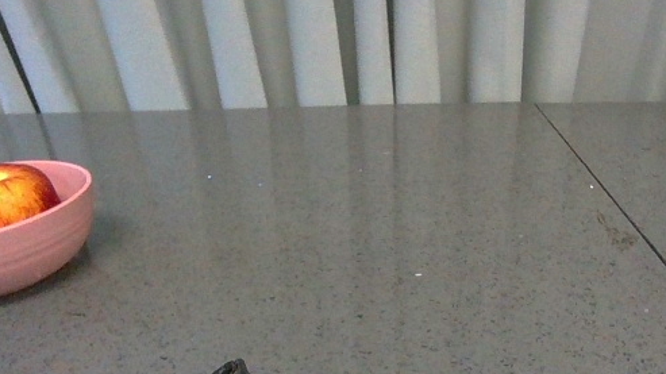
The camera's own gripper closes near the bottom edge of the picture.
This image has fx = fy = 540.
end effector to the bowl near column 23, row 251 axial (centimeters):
19
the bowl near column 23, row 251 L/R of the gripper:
left
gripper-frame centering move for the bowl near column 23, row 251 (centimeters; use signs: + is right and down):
-24, 9
